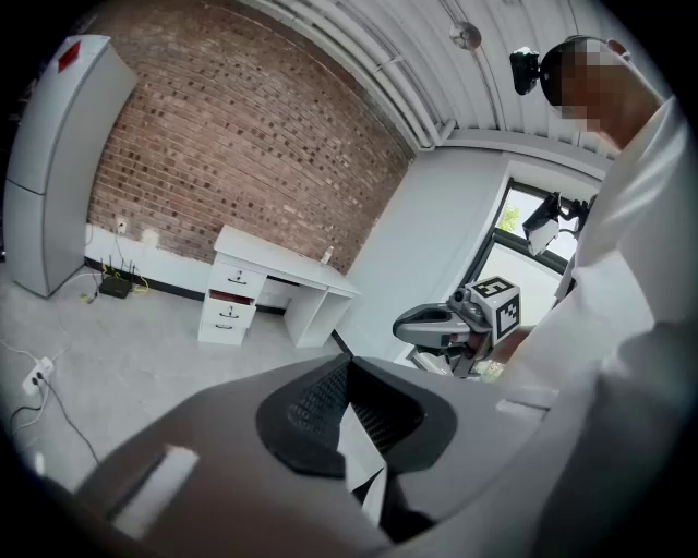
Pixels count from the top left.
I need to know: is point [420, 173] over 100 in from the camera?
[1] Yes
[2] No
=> [2]
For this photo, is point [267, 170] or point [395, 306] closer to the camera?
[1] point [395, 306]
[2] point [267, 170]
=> [2]
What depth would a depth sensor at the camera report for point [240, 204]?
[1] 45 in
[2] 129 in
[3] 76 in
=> [1]
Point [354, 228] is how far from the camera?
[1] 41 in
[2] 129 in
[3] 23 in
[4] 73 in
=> [4]
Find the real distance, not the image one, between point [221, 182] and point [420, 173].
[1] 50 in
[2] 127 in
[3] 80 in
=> [3]
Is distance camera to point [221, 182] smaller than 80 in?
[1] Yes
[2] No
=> [1]
